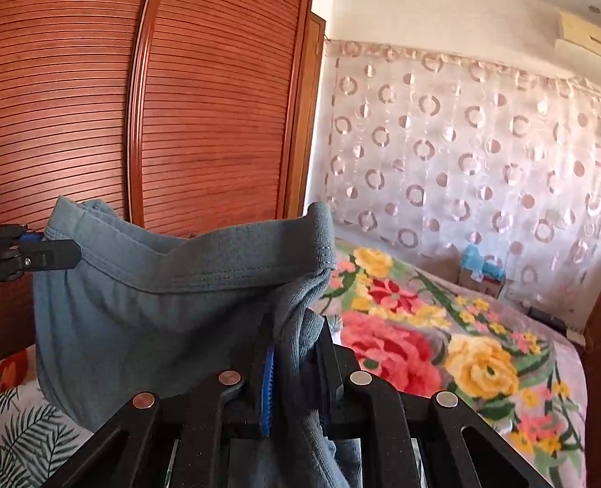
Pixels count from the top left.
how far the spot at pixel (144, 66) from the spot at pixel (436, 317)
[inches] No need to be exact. 50
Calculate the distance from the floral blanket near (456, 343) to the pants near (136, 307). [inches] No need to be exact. 40
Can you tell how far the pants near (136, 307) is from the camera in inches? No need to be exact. 6
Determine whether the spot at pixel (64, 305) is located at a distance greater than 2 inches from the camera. yes
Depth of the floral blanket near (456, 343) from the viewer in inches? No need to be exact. 35
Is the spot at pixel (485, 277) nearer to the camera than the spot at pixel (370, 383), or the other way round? spot at pixel (370, 383)
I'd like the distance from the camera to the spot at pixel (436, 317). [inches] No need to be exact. 40
